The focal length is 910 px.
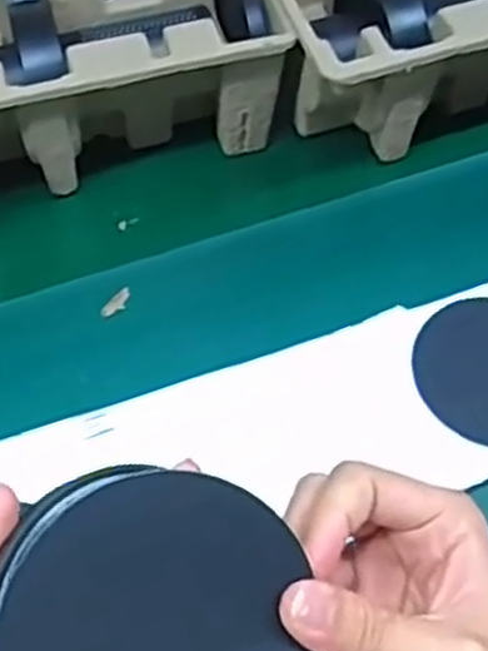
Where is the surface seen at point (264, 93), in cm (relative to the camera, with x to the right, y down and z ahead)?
(1.3, -15.2, 59.7)

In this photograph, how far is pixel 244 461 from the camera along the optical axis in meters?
0.51

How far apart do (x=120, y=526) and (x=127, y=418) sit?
0.27 m

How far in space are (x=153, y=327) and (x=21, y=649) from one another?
349mm

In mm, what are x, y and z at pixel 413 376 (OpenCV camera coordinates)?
(94, 29, 516)

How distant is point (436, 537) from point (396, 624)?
3.7 cm

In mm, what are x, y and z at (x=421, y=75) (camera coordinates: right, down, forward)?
(109, -154, 568)

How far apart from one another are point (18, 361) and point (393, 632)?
0.35 m

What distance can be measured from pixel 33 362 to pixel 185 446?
0.12 metres

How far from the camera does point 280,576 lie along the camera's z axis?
0.26 meters

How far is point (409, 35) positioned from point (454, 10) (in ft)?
0.10

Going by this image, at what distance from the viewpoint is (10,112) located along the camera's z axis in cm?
54.7

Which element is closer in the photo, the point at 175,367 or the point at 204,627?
the point at 204,627

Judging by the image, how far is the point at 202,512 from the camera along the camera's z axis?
258 mm

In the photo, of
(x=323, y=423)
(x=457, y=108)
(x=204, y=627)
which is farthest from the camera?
(x=457, y=108)

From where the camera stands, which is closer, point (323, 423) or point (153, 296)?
point (323, 423)

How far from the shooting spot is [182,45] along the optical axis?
54.9cm

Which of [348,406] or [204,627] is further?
[348,406]

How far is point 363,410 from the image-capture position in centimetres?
51.5

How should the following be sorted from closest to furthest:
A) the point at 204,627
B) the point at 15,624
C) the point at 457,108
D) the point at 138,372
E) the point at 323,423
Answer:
1. the point at 15,624
2. the point at 204,627
3. the point at 323,423
4. the point at 138,372
5. the point at 457,108

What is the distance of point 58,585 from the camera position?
0.24 metres

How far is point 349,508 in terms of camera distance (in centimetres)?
28.0

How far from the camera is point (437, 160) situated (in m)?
0.62
